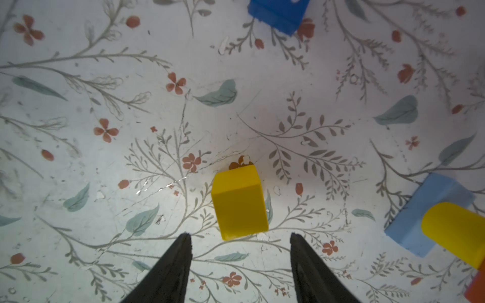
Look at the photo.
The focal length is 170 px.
If the wood block tower were pushed straight toward the loose yellow cube @ (x=239, y=202), which way would it move from the camera's view, right or left? -> left
Hand placement for shoving the wood block tower away from the gripper: right or left side of it, from the camera's view? -> left
